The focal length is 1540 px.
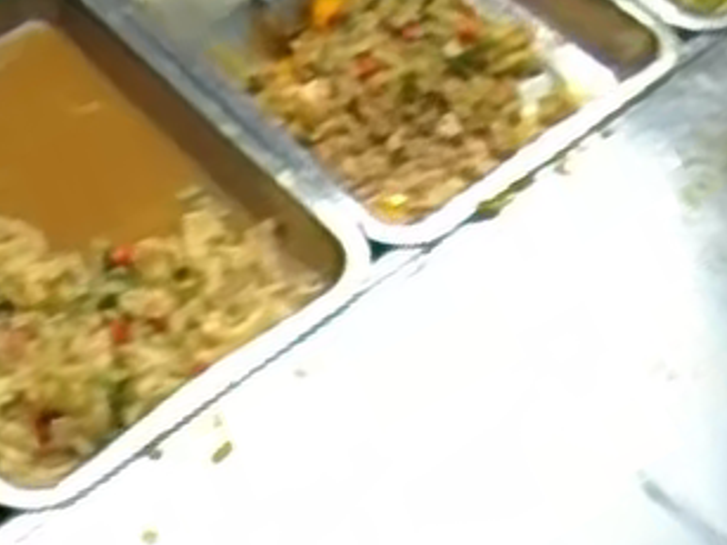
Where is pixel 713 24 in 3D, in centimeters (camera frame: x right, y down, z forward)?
(22.0, -15.6, 97.9)

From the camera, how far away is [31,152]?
97.7cm

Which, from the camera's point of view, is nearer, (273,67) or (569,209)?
(569,209)

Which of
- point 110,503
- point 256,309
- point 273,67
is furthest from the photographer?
point 273,67

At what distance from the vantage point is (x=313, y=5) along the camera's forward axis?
102.6 cm

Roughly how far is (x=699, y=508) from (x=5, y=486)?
1.160ft

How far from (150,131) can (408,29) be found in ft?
0.583

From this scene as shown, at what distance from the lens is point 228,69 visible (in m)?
1.007

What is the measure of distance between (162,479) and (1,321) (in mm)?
147

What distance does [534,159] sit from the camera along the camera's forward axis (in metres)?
0.926

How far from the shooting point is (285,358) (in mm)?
844

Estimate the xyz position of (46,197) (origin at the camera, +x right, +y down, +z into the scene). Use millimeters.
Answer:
(-204, -48, 978)

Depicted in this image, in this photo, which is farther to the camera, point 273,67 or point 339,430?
point 273,67

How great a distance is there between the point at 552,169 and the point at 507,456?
189mm

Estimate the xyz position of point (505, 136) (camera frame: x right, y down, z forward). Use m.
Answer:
(0.089, -0.086, 0.979)

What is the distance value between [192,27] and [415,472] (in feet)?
1.268

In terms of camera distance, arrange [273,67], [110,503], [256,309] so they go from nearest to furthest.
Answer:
[110,503] < [256,309] < [273,67]

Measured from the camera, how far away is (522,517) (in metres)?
0.804

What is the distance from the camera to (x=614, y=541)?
0.792 meters

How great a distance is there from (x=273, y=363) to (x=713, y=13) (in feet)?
1.231

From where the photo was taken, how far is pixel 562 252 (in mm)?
887

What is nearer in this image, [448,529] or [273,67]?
[448,529]

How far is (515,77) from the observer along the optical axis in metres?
0.998
